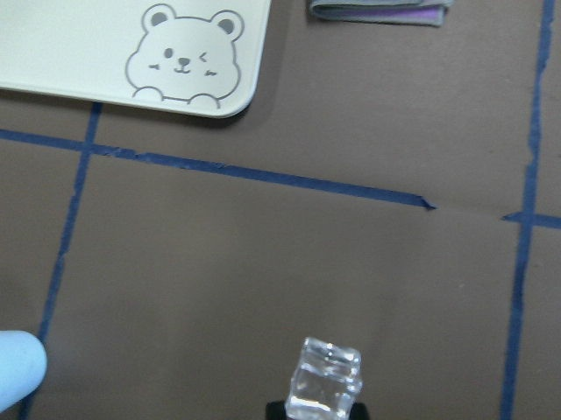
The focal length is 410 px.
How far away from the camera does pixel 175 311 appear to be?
35.7cm

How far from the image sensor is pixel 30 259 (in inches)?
14.85

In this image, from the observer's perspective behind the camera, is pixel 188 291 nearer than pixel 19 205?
Yes

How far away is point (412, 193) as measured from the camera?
35.0 centimetres

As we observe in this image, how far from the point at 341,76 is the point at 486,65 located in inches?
5.00

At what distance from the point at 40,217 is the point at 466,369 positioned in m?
0.40

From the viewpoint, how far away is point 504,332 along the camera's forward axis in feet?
1.08

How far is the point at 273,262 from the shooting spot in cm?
35.4

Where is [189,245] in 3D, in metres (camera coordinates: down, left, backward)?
(0.033, 0.082, -0.364)

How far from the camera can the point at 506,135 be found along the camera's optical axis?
0.35m

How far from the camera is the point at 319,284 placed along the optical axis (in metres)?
0.35

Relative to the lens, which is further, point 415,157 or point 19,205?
point 19,205

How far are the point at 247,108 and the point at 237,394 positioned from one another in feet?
0.83

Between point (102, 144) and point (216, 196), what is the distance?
0.12 meters

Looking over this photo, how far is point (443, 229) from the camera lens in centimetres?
34.3

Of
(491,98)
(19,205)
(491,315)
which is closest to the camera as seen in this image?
(491,315)

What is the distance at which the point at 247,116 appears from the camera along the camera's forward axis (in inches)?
14.72

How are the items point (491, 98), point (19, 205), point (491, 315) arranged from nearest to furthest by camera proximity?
point (491, 315) < point (491, 98) < point (19, 205)

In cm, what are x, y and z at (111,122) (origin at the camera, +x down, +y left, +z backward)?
(-8.3, 16.2, -38.7)

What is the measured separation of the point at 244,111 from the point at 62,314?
24.8cm

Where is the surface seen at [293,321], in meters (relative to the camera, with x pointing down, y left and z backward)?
(0.096, -0.010, -0.346)

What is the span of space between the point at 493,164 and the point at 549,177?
4.5 cm

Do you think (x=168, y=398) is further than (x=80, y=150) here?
No
